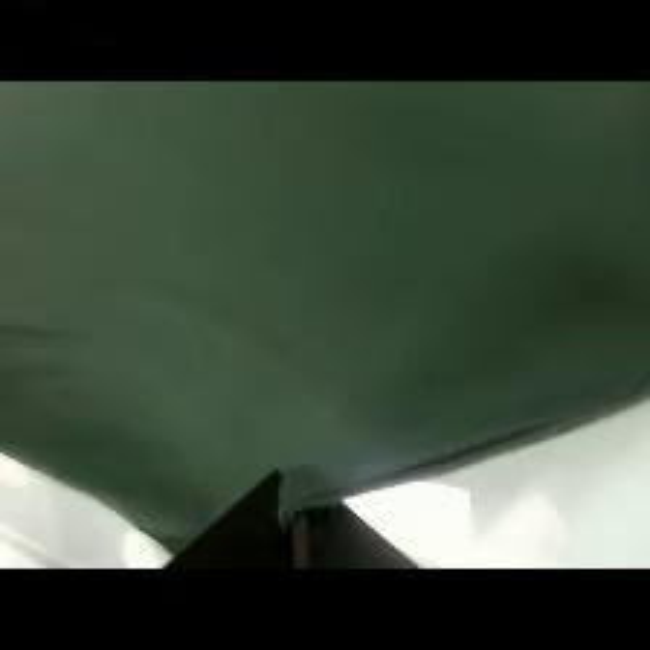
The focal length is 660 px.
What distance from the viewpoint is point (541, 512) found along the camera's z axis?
22.3cm

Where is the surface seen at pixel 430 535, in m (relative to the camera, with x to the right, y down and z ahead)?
(0.058, 0.068, 0.259)

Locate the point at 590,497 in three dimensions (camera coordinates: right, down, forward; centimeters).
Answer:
(9.7, 4.3, 21.0)

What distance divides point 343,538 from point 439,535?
12.4 cm

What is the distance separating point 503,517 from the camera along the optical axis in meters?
0.235

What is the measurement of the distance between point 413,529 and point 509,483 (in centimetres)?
5.0

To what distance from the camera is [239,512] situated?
16.2cm

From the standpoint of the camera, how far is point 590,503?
0.691ft

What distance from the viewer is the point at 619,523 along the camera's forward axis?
206mm

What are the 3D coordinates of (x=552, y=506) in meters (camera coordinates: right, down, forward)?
(0.089, 0.048, 0.220)

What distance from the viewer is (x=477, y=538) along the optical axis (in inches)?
9.65

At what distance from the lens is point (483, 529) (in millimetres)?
242

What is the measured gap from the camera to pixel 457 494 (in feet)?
0.806

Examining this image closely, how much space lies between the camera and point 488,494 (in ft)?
0.776

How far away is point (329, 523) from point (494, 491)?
10.4cm
